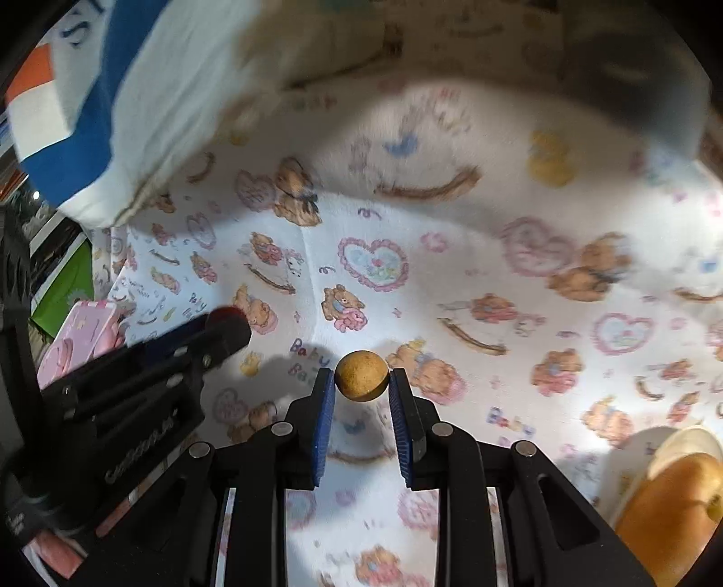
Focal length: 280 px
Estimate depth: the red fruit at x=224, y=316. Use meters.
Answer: 0.146
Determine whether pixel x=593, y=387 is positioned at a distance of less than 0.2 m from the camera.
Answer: yes
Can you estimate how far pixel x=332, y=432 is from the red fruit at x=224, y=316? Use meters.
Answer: 0.090
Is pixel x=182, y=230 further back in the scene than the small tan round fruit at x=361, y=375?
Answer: yes
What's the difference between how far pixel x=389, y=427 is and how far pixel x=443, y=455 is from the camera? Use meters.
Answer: 0.074
